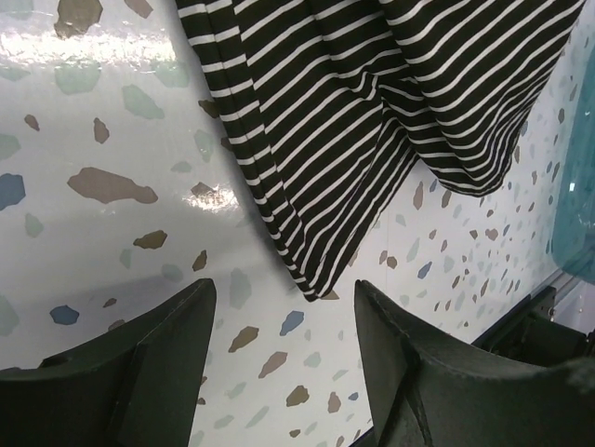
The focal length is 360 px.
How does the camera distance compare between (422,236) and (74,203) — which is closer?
(74,203)

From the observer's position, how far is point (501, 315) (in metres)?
0.433

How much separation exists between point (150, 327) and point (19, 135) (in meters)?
0.080

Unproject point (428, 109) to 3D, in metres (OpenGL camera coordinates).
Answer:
(0.065, 0.061, -0.189)

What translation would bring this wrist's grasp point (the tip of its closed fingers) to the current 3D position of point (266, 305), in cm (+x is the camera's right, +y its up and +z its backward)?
(-1.2, -1.9, -5.1)

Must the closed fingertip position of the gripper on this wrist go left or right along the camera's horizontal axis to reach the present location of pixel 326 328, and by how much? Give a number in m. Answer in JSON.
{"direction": "right", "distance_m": 0.023}

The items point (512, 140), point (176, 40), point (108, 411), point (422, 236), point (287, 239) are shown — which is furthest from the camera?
point (422, 236)

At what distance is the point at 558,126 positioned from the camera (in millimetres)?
408

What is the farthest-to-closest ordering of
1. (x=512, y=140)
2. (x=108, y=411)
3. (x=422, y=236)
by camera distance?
(x=422, y=236), (x=512, y=140), (x=108, y=411)

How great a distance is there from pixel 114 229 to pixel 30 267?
0.030 metres

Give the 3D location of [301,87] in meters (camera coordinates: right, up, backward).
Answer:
(-0.001, 0.065, -0.170)

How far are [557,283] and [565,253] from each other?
0.107 meters

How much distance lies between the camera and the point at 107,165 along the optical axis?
134 millimetres

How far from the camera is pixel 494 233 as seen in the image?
365 millimetres

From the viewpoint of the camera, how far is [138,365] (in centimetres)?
7.7

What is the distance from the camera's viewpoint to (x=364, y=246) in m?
0.240

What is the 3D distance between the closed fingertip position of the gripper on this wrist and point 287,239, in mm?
38

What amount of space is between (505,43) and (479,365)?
0.152 metres

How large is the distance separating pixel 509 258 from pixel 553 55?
0.924 ft

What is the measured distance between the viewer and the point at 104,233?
0.139 metres

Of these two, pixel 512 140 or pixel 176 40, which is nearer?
pixel 176 40

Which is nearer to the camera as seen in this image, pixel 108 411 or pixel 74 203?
pixel 108 411

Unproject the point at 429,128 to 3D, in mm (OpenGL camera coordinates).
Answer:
(69, 54, -197)

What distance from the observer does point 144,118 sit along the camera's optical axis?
13.9cm

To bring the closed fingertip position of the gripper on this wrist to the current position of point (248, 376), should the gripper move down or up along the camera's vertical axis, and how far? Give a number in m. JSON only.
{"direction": "down", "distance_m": 0.060}

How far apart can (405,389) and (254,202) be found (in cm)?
12.0

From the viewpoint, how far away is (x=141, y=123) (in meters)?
0.138
